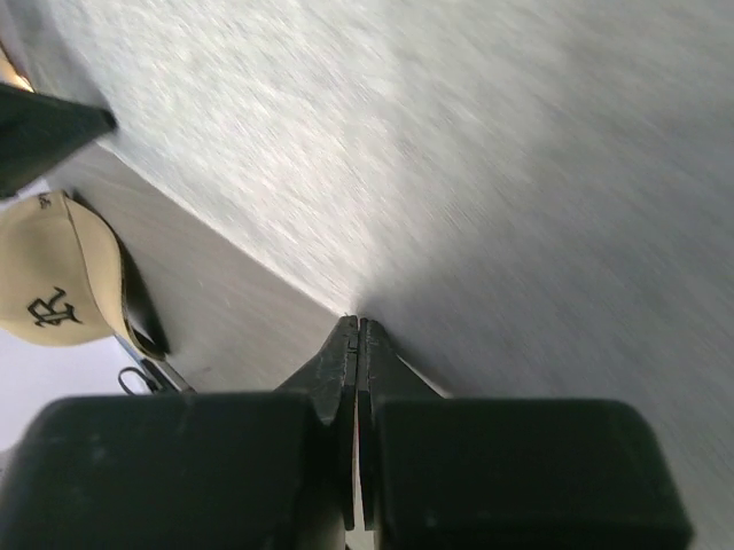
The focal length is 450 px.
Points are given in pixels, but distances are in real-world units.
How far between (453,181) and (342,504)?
0.229 feet

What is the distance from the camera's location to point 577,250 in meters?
0.088

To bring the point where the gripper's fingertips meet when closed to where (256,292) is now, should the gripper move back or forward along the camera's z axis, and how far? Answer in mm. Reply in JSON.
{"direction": "forward", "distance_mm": 71}

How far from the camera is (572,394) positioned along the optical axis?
0.105 m

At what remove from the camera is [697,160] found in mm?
67

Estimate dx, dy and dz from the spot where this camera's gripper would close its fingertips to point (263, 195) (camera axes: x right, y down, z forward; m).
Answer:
(-0.037, -0.048, 0.020)

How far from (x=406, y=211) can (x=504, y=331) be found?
0.039 m

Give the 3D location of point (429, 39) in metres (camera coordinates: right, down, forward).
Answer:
(0.012, -0.048, 0.091)

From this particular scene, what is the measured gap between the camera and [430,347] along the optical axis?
13.6 centimetres

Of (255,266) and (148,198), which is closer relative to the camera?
(255,266)

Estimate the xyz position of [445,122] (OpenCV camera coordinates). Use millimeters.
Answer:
(17, -33, 97)

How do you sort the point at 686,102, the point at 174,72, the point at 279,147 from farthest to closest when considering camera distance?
the point at 174,72
the point at 279,147
the point at 686,102

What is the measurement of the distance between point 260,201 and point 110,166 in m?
0.211

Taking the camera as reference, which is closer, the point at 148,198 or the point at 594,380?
the point at 594,380

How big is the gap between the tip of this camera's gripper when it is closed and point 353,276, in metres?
0.017

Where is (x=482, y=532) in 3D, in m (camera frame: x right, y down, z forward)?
(0.007, 0.017, 0.029)

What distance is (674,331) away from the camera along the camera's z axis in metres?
0.081

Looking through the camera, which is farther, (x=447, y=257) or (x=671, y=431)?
(x=447, y=257)

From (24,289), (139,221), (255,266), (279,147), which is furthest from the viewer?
(24,289)

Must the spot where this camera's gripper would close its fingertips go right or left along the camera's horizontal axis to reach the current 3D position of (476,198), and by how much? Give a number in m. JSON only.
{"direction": "right", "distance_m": 0.027}

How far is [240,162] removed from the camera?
0.171 metres

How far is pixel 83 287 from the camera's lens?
1.435 feet

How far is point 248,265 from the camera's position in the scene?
8.36 inches

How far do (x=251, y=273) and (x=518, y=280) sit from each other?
0.143m

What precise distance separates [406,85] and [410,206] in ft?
0.097

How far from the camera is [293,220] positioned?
162 millimetres
